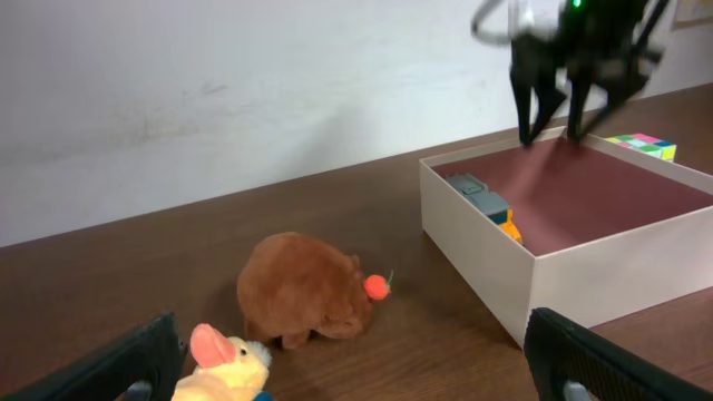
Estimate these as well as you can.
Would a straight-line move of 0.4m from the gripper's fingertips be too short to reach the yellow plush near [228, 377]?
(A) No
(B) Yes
A
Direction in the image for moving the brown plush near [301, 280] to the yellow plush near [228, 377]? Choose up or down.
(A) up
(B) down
B
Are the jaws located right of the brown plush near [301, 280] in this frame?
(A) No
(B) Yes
B
